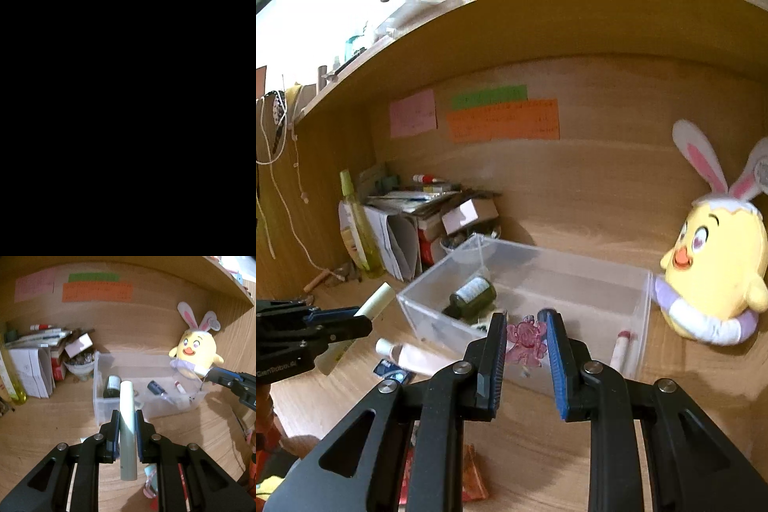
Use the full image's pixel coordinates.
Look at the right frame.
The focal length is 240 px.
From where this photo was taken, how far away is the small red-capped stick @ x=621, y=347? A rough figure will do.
About 24 cm from the camera.
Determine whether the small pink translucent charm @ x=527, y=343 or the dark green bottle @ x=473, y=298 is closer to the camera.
The small pink translucent charm, by the look of it.
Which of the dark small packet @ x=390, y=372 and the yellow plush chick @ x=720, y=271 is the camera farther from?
The dark small packet is deeper.
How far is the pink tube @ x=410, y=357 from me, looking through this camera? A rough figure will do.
I'd estimate 26 cm.
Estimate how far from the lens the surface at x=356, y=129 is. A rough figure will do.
Looks like 45 cm.
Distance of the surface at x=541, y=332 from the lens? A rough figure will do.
12 cm from the camera.
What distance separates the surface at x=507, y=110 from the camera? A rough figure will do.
That's 34 cm.
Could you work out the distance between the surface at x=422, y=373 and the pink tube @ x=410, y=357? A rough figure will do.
Estimated: 3 cm.
